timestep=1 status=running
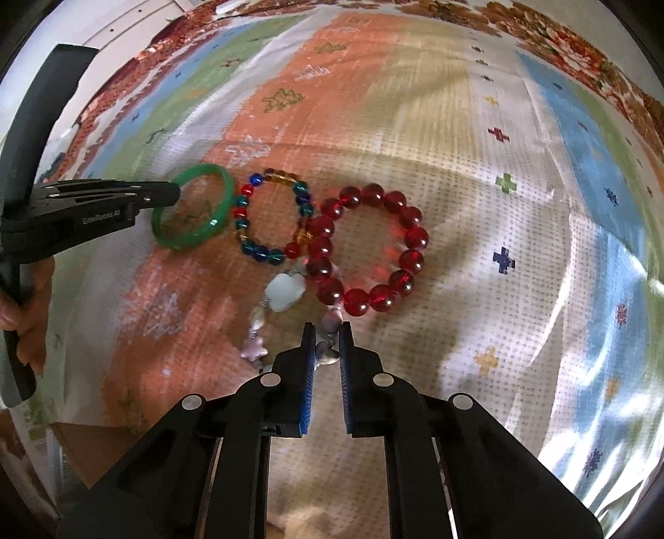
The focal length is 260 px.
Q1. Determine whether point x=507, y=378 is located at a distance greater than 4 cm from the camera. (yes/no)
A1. Yes

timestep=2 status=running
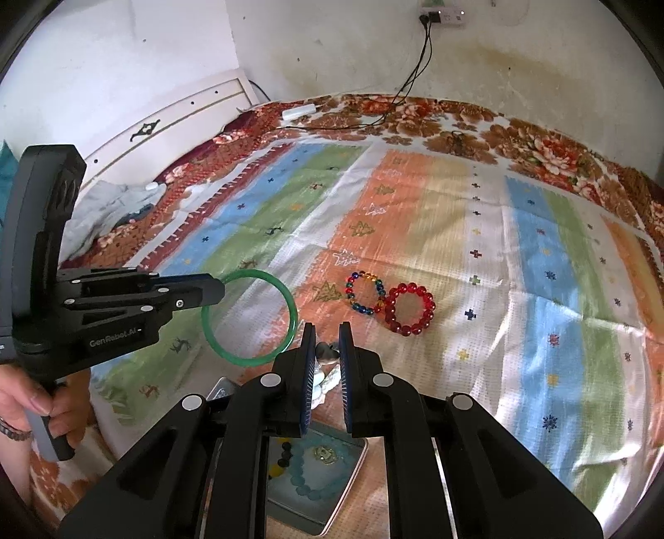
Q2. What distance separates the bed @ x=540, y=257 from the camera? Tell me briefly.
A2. The scene depth at the bed @ x=540, y=257 is 32.4 cm.

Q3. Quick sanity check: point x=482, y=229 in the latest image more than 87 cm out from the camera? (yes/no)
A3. No

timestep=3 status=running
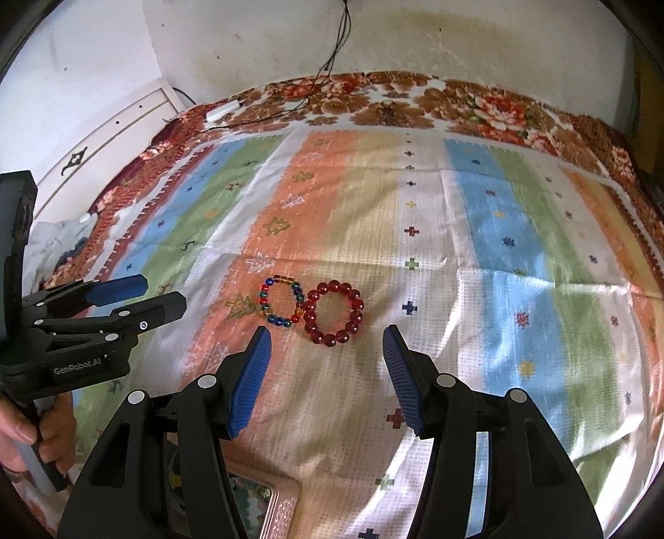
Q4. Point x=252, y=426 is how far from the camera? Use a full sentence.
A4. In this image, the depth of point x=252, y=426 is roughly 19.9 cm.

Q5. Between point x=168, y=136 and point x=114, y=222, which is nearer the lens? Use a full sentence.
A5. Looking at point x=114, y=222 and point x=168, y=136, what sits nearer the lens is point x=114, y=222.

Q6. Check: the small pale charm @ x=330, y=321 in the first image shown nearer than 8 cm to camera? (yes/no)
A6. No

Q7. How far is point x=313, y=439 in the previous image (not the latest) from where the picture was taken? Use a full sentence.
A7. Seen from the camera, point x=313, y=439 in the previous image (not the latest) lies at a depth of 21.3 cm.

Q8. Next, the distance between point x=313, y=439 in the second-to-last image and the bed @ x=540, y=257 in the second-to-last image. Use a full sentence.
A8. Between point x=313, y=439 in the second-to-last image and the bed @ x=540, y=257 in the second-to-last image, the distance is 43.1 cm.

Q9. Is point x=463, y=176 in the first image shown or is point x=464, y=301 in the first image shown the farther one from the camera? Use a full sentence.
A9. Comparing how far point x=463, y=176 in the first image shown and point x=464, y=301 in the first image shown are from the camera, the farther is point x=463, y=176 in the first image shown.

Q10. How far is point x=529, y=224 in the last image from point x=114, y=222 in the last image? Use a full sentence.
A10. Taking depth into account, point x=529, y=224 in the last image and point x=114, y=222 in the last image are 90.0 cm apart.

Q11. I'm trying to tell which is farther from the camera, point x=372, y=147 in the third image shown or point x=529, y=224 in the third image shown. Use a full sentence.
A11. Out of point x=372, y=147 in the third image shown and point x=529, y=224 in the third image shown, the one further from the camera is point x=372, y=147 in the third image shown.

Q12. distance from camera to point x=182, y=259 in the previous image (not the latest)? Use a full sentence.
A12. The camera is separated from point x=182, y=259 in the previous image (not the latest) by 42.5 cm.

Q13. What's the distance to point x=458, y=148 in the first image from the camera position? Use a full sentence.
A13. The camera sees point x=458, y=148 in the first image at a depth of 14.8 cm.

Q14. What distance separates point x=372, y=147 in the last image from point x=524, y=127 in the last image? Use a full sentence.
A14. As the crow flies, point x=372, y=147 in the last image to point x=524, y=127 in the last image is 52.6 cm.

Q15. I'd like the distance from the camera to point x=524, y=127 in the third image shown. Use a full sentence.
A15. The camera is separated from point x=524, y=127 in the third image shown by 50.5 cm.

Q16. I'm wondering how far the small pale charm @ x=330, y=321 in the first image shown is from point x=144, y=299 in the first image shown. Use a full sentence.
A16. The direct distance between point x=144, y=299 in the first image shown and the small pale charm @ x=330, y=321 in the first image shown works out to 13.2 cm.

